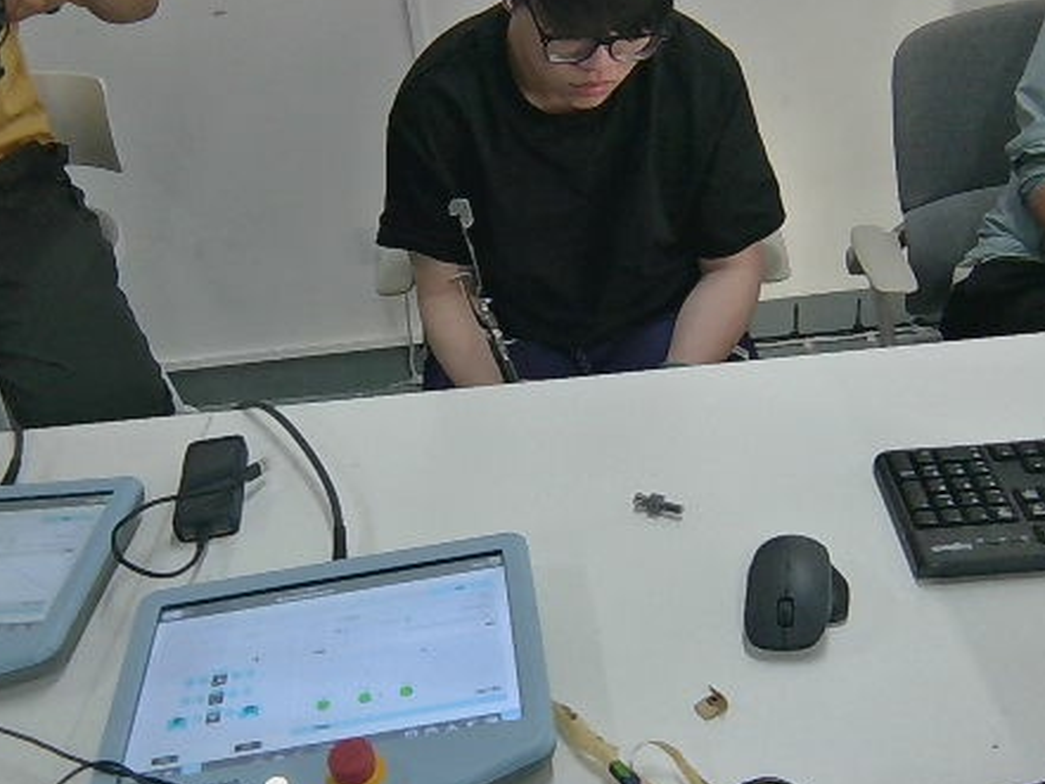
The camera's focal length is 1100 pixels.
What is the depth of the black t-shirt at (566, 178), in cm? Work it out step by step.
Actual size ≈ 48.9 cm
Edges: (387, 171), (778, 187)
Size in the image = √((778 - 387)² + (187 - 171)²) = 391 px
Distance = focal length · actual size / size in the image = 1100 · 48.9 / 391 = 137.6 cm
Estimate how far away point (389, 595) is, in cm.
73.3
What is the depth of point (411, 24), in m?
2.110
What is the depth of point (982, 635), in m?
0.767
